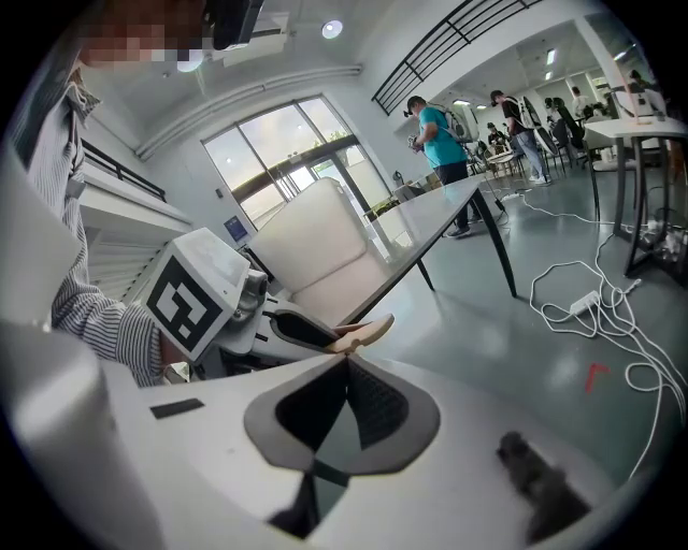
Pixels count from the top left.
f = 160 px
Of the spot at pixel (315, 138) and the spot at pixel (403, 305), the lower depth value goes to the spot at pixel (403, 305).
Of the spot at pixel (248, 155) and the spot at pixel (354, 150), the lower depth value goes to the spot at pixel (248, 155).
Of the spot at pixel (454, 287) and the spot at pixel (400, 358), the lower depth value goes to the spot at pixel (400, 358).
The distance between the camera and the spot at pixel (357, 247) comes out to 0.47 metres.
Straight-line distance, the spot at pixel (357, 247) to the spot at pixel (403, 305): 1.07 metres.
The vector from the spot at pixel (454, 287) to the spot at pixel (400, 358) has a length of 0.72 metres.
